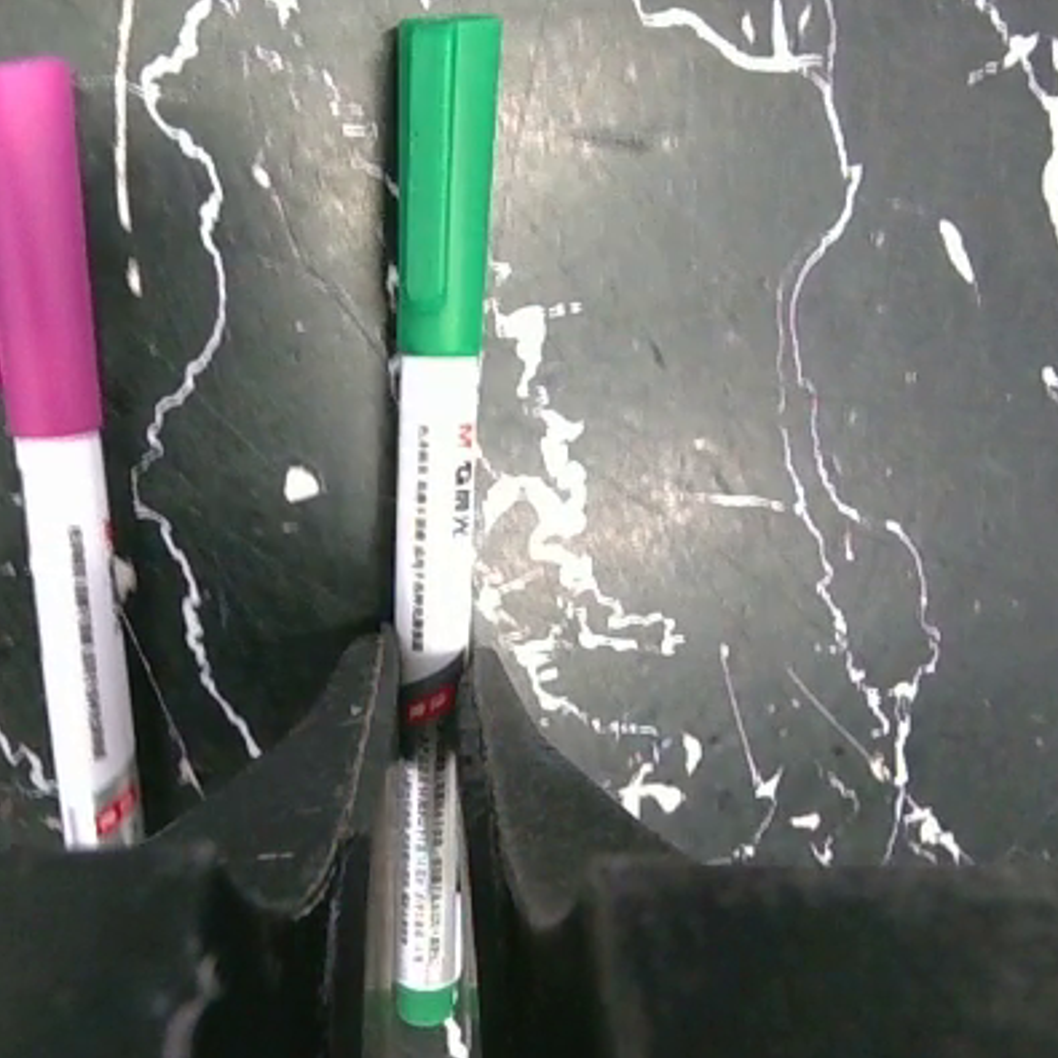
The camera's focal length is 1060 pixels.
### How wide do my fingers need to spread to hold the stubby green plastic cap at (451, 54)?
0.011 m

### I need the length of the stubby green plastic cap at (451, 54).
0.038 m

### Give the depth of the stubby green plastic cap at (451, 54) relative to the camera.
0.119 m

